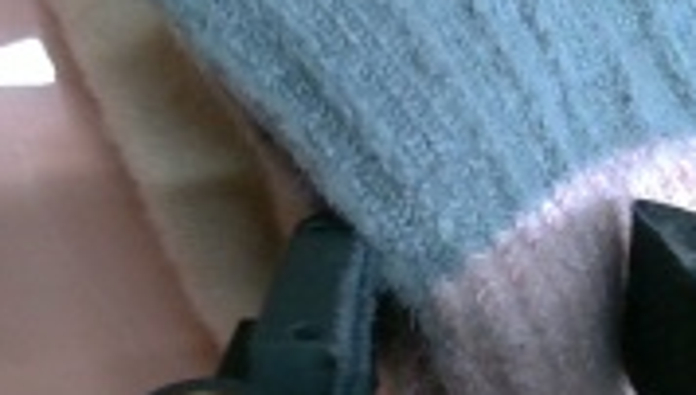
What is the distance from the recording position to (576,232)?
10.3cm

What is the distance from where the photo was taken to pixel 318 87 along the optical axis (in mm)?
101

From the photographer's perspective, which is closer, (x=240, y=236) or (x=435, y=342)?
(x=435, y=342)

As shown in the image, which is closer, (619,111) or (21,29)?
(619,111)

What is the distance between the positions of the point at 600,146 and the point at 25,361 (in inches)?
4.17

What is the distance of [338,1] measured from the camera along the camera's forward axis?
0.106m

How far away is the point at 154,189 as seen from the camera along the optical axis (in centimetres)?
16.1

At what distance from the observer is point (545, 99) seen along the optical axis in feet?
0.351

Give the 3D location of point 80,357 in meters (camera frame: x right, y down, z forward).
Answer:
(-0.048, 0.029, 0.157)

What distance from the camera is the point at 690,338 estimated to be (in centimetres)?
8.1

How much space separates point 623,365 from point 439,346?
0.025 metres

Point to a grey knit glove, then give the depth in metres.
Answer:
[424,5], 0.107 metres

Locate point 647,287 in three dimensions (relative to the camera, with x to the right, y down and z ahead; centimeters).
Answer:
(3.4, 1.0, 9.4)

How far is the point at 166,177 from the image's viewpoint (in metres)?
0.160

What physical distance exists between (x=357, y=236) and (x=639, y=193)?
38 mm

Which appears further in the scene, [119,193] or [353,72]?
[119,193]

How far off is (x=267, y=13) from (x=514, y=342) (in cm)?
4.9

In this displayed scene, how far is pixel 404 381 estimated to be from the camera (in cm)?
10.0
